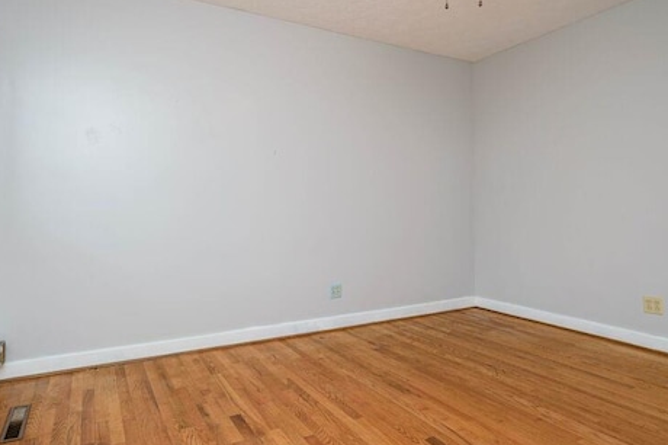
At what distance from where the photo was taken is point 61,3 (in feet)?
8.06

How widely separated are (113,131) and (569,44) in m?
3.60

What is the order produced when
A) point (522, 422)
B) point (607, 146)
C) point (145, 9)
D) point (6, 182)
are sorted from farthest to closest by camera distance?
point (607, 146) → point (145, 9) → point (6, 182) → point (522, 422)

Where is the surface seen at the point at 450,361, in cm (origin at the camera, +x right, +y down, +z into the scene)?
(78, 94, 270)

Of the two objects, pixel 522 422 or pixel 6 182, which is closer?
pixel 522 422

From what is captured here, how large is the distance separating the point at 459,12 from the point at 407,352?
2.61m

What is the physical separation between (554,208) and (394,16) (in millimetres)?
2099

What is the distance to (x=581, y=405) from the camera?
6.85 ft

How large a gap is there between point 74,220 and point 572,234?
3.78 metres

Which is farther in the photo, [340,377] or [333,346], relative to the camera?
[333,346]

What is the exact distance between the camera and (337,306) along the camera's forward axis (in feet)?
11.3

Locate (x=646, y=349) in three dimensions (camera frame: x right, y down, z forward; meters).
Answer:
(2.22, 0.92, 2.97)

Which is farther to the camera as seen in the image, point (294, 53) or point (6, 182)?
point (294, 53)

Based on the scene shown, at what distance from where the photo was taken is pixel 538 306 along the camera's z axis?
372 cm

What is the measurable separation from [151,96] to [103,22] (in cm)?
51

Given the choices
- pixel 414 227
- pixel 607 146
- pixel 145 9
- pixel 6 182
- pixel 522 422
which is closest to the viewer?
pixel 522 422

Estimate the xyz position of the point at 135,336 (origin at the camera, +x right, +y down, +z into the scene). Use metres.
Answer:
(-1.35, 0.78, 2.60)

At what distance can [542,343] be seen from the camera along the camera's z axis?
3.08m

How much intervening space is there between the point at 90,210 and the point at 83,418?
1.28 metres

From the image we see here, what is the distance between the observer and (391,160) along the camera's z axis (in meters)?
3.81

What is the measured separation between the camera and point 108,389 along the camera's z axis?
213 centimetres

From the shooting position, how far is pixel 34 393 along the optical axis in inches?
80.8

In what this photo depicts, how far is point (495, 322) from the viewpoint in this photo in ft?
12.1
